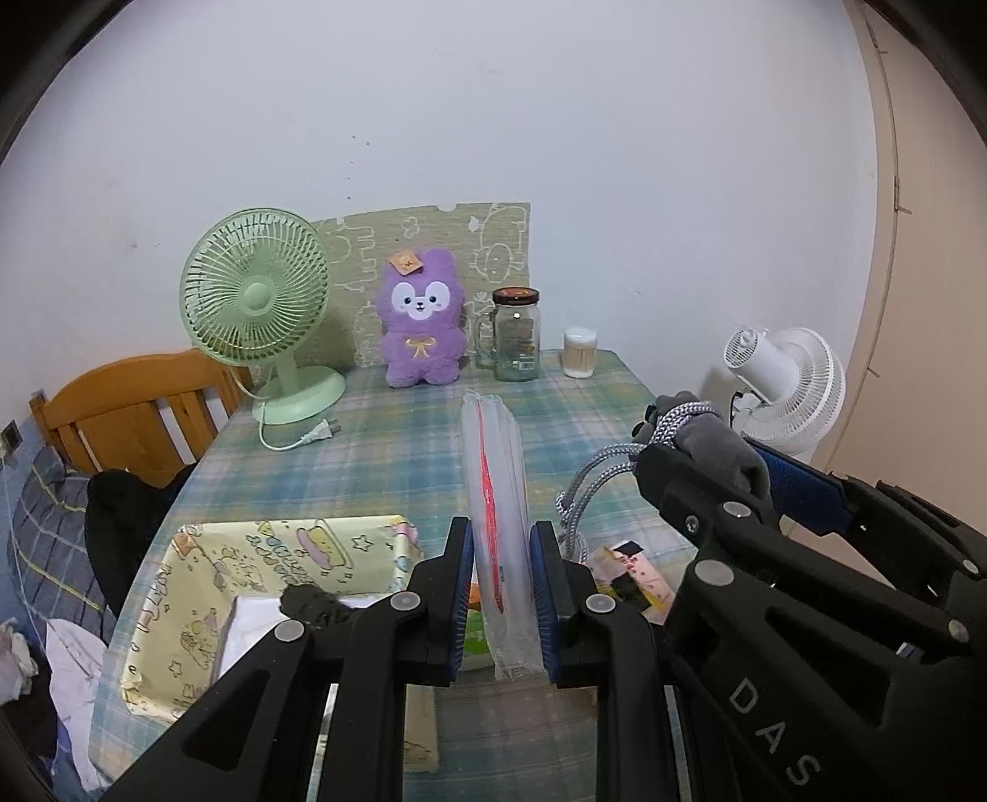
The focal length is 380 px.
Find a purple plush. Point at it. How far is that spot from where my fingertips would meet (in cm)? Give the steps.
Where the fingertips would meet: at (496, 530), depth ≈ 13.1 cm
Purple plush: at (419, 307), depth ≈ 54.5 cm
Ahead = object depth − fingertip depth = 54.5 − 13.1 = 41.4 cm
Right of the fingertips ≈ -11.7 cm
Down from the fingertips ≈ -22.2 cm
Distance = √(ahead² + right² + down²) = √(41.4² + (-11.7)² + (-22.2)²) = 48.4 cm
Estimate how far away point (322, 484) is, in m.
0.41
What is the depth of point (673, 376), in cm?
78.0
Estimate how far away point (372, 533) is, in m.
0.24
